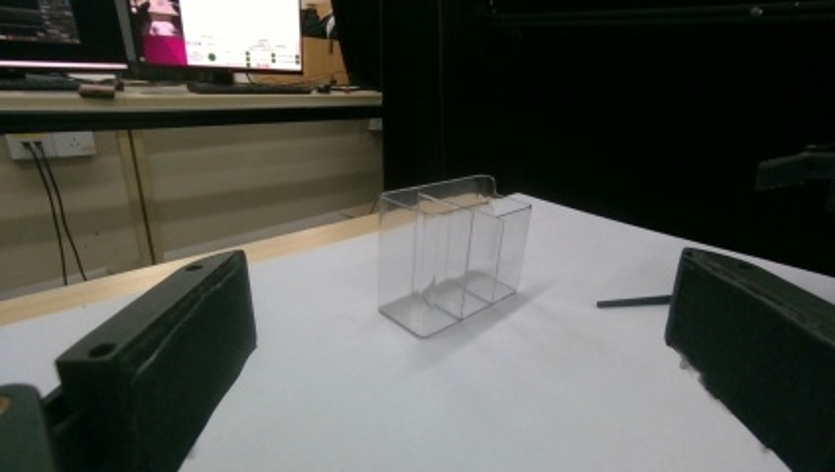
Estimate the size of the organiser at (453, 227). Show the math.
Real span ~ 12.5 cm
Edge pixels: (454, 179), (454, 323)
Apparent span = 323 - 179 = 144 px
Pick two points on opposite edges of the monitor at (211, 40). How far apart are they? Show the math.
Real span ~ 60.1 cm
Edge pixels: (132, 40), (300, 40)
Apparent span = 300 - 132 = 168 px
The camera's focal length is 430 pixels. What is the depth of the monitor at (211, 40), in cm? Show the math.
Depth = focal length * real span / apparent span = 430 * 60.1 / 168 = 153.8 cm
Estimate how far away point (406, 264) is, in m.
0.317
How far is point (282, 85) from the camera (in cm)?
177.4
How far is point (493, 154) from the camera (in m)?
1.262
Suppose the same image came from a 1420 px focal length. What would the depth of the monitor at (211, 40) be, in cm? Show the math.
Depth = focal length * real span / apparent span = 1420 * 60.1 / 168 = 508.0 cm
